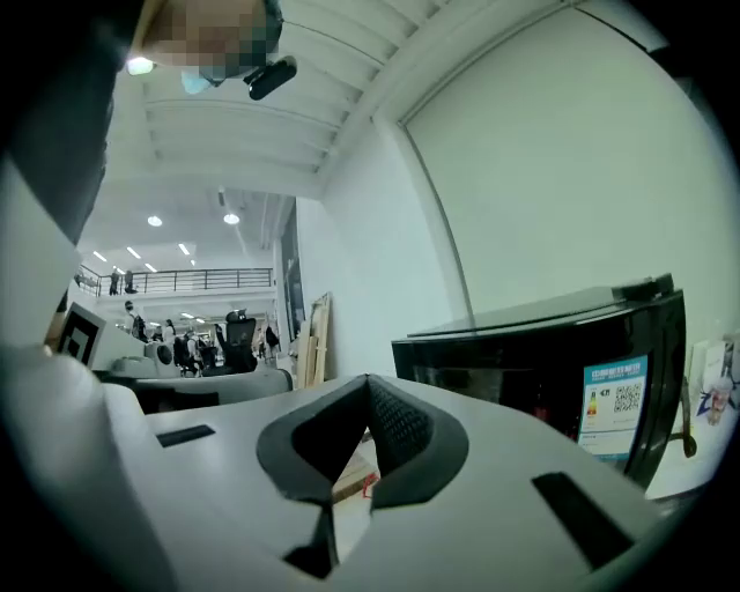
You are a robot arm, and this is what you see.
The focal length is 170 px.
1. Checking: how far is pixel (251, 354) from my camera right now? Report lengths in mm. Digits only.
1791
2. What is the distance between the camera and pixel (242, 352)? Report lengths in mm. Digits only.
1670
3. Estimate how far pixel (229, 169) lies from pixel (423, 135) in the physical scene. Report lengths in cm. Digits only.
189.3
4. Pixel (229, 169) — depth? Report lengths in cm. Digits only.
129.5
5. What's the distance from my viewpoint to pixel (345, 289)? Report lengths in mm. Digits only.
1598
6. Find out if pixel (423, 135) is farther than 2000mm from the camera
No.
